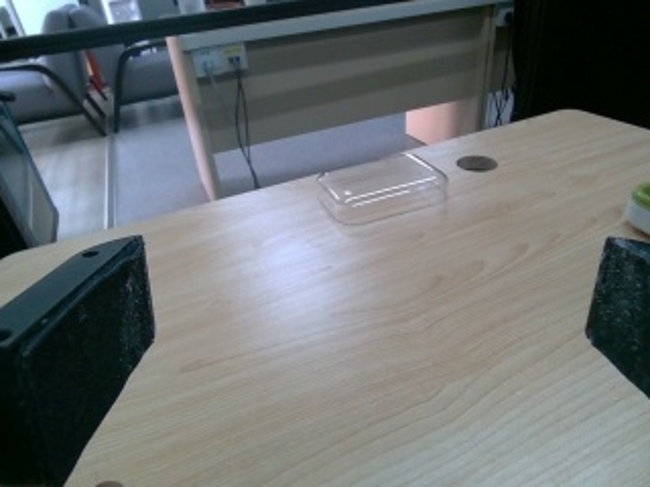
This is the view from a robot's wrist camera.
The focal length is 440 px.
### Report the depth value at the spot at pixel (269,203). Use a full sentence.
The estimated depth of the spot at pixel (269,203) from the camera is 49.8 cm.

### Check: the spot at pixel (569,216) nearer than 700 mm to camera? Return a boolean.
True

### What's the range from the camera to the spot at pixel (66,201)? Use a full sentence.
The depth of the spot at pixel (66,201) is 206.6 cm.

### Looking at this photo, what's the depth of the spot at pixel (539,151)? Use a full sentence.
The range from the camera to the spot at pixel (539,151) is 53.8 cm.

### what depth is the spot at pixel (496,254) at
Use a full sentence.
In this image, the depth of the spot at pixel (496,254) is roughly 38.1 cm.

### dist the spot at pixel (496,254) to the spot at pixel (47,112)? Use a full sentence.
The distance from the spot at pixel (496,254) to the spot at pixel (47,112) is 285.4 cm.

